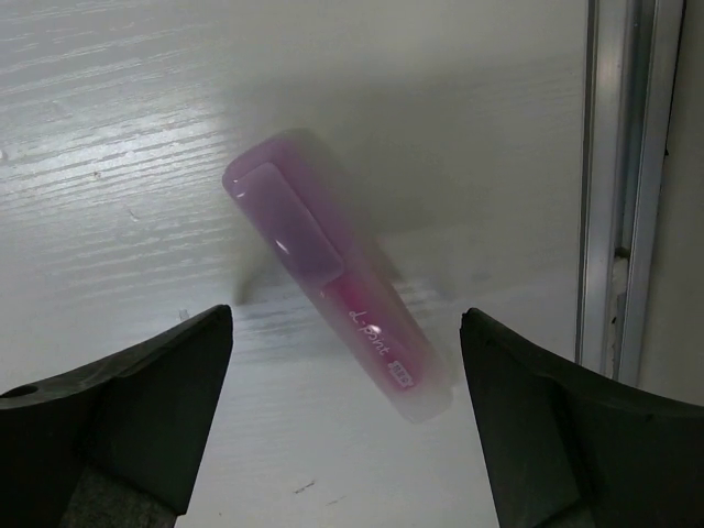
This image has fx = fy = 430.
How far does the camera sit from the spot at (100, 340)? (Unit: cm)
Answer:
16.0 centimetres.
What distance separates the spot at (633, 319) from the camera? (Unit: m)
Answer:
0.180 metres.
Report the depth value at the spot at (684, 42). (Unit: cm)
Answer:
13.9 centimetres.
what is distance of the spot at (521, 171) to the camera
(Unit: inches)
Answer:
5.5 inches.
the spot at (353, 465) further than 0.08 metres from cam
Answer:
Yes.
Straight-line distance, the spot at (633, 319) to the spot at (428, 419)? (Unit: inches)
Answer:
3.8 inches.
